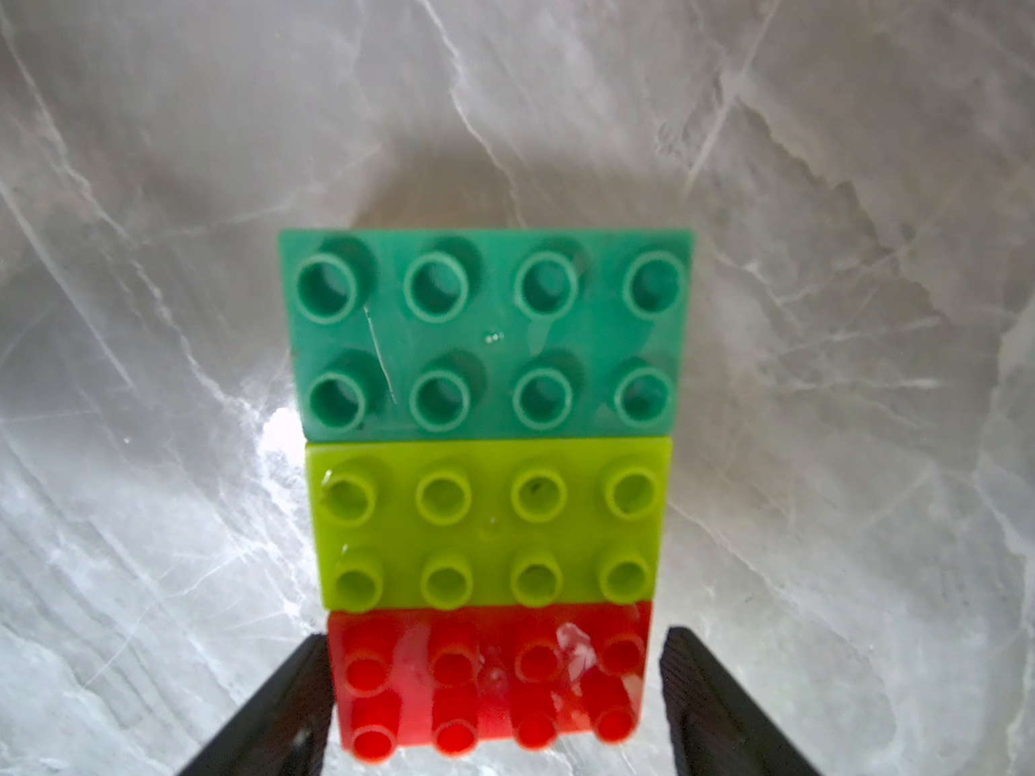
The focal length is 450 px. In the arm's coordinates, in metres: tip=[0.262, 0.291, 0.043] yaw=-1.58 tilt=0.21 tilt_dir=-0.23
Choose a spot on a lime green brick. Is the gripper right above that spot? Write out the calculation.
Lime green brick: at (447, 523)
Where the gripper would land: (489, 660)
Offset right in the picture ≈ -0.008 m
Offset up in the picture ≈ 0.036 m
Picture right, in the arm's axes = (cos(yaw), sin(yaw)) = (cos(-1.58), sin(-1.58)) = (-0.009, -1.000)
Picture up, in the arm's axes = (-sin(yaw), cos(yaw)) = (1.000, -0.009)
Move = offset right × picture right + offset up × picture up = -0.008 × (-0.009, -1.000) + 0.036 × (1.000, -0.009) = (0.036, 0.008) m
New position = tip + move = (0.262, 0.291) + (0.036, 0.008) = (0.298, 0.299) m
Distance to move = √(0.036² + 0.008²) = 0.037 m
Lined up (within 0.02 m)? 0.037 ≥ 0.02, so no
